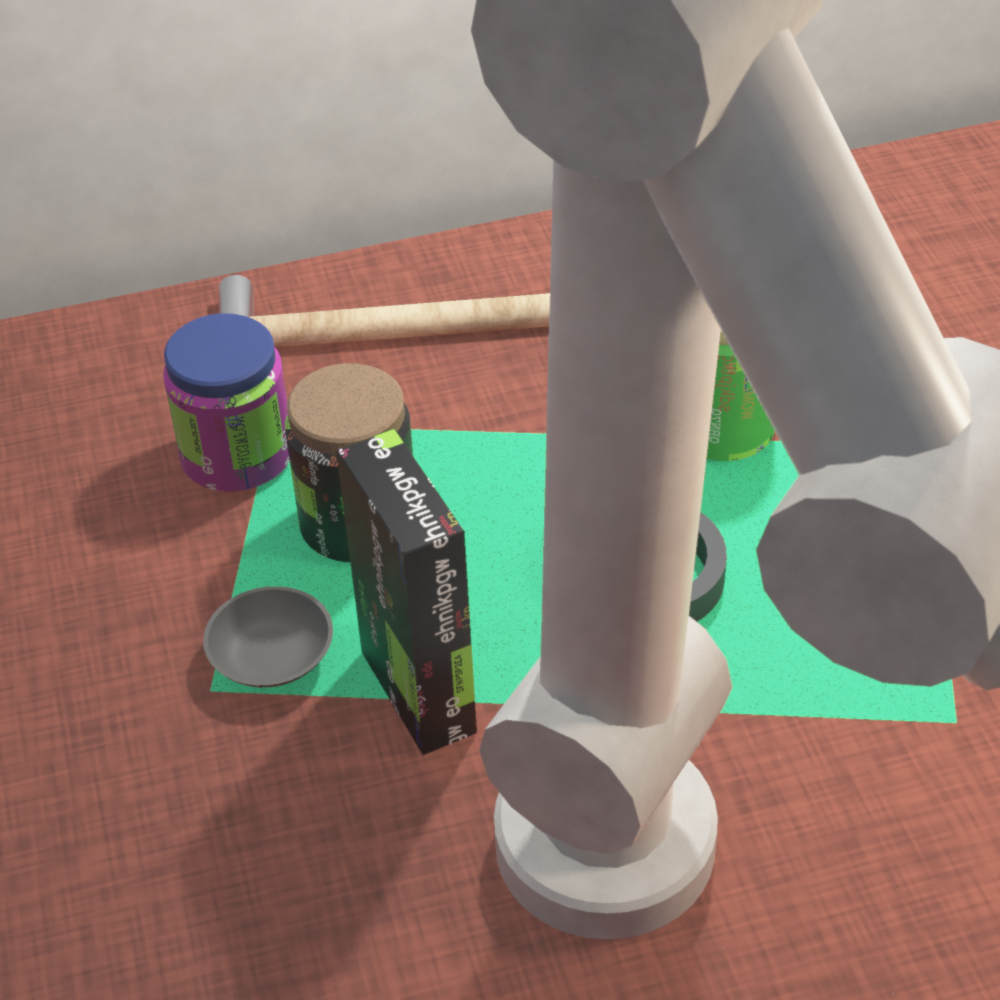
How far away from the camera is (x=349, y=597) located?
129.6 cm

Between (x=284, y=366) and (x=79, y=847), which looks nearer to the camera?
(x=79, y=847)

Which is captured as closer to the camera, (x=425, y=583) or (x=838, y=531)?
(x=838, y=531)

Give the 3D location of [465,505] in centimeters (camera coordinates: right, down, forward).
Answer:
(-2.4, 0.4, 135.3)

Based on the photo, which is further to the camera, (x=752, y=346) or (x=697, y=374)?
(x=697, y=374)

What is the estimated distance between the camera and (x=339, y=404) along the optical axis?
4.123ft

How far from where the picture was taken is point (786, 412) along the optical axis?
0.762m

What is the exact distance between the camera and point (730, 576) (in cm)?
130.0

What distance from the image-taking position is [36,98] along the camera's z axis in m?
1.629

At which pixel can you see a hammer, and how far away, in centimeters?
(387, 317), 146.2 centimeters

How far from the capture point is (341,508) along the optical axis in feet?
4.176

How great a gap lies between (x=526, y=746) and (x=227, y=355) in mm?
419

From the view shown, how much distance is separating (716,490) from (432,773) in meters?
0.307

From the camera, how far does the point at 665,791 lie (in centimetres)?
103.9

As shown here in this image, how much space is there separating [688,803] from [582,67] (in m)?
0.547

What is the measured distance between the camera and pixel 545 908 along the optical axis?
1101mm

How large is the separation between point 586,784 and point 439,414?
0.465 metres

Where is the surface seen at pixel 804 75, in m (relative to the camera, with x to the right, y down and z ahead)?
(0.115, -0.160, 0.730)

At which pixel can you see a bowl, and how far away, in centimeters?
(268, 636), 126.9 centimeters
